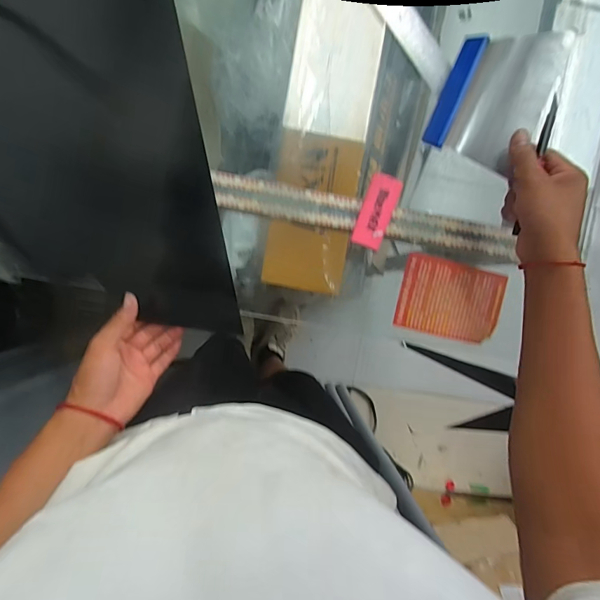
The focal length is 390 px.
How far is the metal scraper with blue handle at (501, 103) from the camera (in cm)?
45.6
